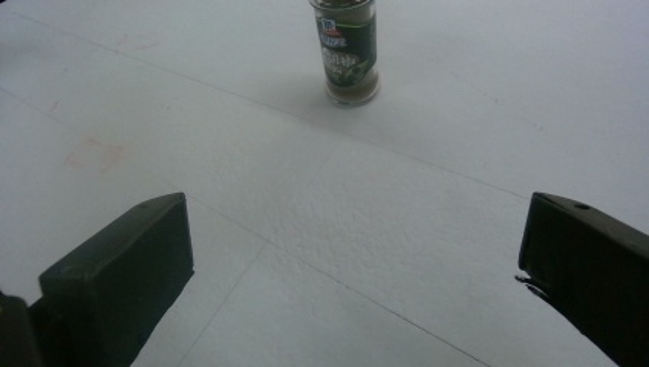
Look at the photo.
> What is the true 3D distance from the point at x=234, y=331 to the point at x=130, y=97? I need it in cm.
roughly 23.4 centimeters
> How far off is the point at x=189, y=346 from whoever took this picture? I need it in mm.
roughly 171 millimeters
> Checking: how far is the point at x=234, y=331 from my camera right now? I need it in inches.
roughly 6.8 inches
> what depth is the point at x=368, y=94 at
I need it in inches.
roughly 9.4 inches
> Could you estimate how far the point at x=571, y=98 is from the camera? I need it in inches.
roughly 8.7 inches
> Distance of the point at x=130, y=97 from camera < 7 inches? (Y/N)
N
